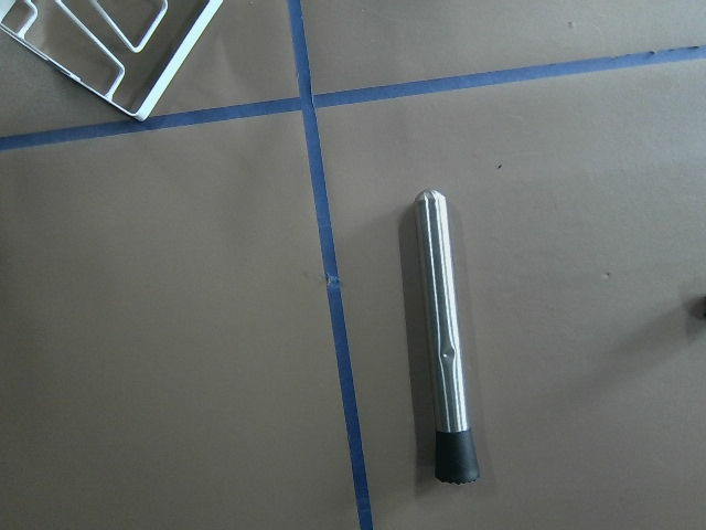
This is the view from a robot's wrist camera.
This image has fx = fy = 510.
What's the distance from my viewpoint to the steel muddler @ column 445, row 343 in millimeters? 368
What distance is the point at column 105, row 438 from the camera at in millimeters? 375
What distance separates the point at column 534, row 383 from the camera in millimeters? 385
